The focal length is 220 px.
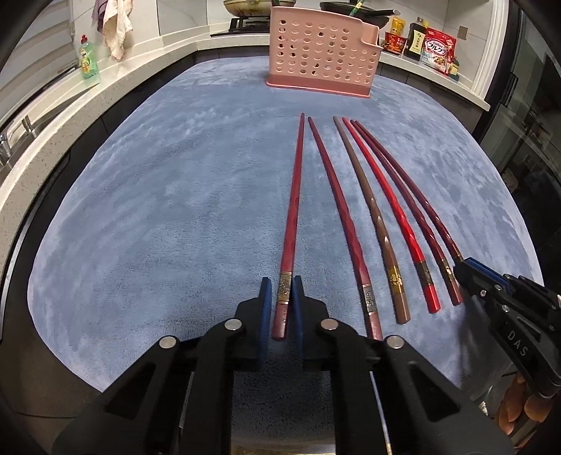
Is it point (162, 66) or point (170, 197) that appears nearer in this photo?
point (170, 197)

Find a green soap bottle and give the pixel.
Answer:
(85, 57)

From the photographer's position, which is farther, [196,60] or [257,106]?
[196,60]

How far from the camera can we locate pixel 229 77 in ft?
1.081

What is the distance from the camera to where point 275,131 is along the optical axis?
214 millimetres

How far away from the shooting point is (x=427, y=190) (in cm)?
18.6

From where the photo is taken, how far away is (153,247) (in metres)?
0.132

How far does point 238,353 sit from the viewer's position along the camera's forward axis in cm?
6.7

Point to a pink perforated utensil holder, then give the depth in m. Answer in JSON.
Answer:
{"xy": [322, 53], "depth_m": 0.246}

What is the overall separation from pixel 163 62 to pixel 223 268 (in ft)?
1.865

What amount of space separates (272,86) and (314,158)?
201 millimetres

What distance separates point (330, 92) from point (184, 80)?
0.292 m

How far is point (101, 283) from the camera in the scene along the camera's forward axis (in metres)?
0.113

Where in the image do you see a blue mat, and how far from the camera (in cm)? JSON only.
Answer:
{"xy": [175, 209], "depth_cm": 15.1}

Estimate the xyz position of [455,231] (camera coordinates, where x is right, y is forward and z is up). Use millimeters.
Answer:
(170, 159, -4)

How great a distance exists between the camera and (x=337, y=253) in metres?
0.140

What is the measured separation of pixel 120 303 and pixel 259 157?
165mm

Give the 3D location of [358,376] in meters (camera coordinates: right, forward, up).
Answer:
(0.024, 0.051, -0.046)

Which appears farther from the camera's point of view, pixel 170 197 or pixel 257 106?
pixel 257 106

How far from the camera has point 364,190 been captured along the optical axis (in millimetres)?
172
